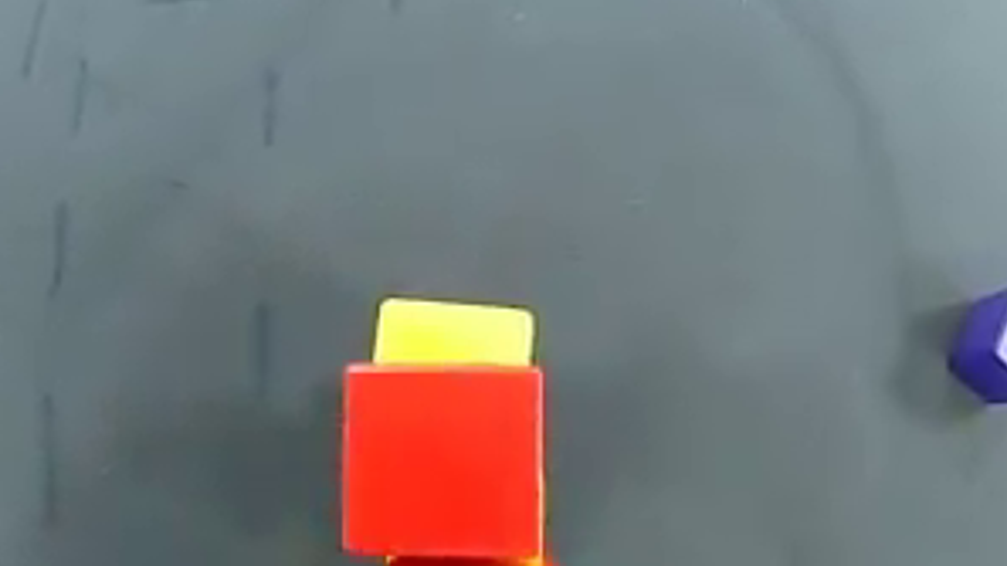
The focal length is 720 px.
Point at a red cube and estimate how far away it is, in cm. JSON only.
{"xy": [439, 462], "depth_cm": 10.6}
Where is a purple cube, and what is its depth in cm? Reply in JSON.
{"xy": [1005, 350], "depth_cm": 19.9}
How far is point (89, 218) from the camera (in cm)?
23.5
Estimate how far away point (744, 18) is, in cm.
25.1
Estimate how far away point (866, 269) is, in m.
0.234
